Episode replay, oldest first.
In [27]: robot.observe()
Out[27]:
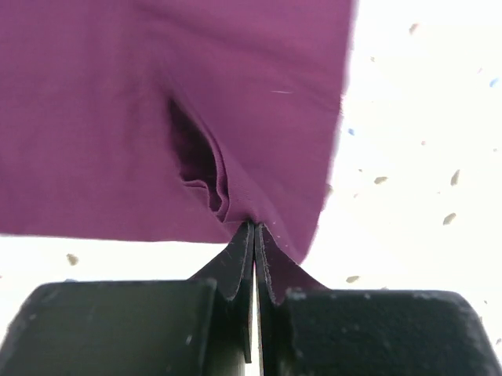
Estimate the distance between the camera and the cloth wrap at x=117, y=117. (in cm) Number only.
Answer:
23.8
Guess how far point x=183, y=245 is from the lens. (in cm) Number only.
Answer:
28.4
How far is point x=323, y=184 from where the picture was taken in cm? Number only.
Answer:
28.1
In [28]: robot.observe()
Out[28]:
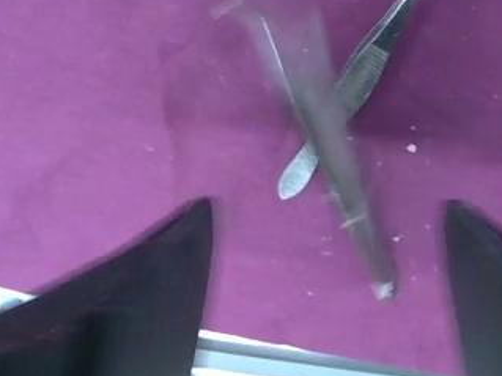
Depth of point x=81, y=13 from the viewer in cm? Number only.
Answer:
16.6
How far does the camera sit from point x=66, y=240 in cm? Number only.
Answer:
23.1
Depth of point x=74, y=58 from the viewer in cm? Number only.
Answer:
17.7
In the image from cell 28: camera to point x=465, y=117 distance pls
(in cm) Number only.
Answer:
15.2
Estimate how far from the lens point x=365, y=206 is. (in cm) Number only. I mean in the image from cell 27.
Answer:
29.9
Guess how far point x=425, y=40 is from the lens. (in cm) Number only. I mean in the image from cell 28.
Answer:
14.2
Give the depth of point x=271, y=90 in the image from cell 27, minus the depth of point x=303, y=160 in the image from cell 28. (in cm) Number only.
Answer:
7.1
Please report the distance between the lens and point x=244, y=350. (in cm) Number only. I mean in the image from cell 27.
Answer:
7.2
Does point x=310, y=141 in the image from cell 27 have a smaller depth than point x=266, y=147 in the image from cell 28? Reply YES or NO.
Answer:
NO.
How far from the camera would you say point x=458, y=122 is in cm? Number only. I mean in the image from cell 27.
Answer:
28.7
